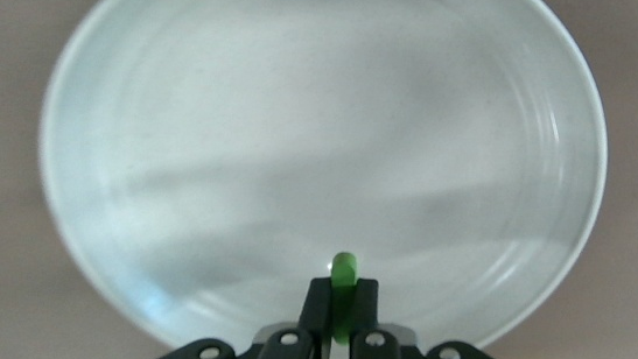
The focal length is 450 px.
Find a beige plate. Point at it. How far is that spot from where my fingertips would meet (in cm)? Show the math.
Where the fingertips would meet: at (346, 307), depth ≈ 16.4 cm
Beige plate: at (233, 94), depth ≈ 16.4 cm
Forward = object depth - fingertip depth = 16.4 - 16.4 = 0.0 cm
Right of the fingertips ≈ -4.1 cm
Down from the fingertips ≈ -7.7 cm
Total distance = √(forward² + right² + down²) = √(0.0² + (-4.1)² + (-7.7)²) = 8.7 cm
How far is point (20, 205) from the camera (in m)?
0.186
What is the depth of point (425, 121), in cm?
17.2
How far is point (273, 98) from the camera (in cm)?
16.6
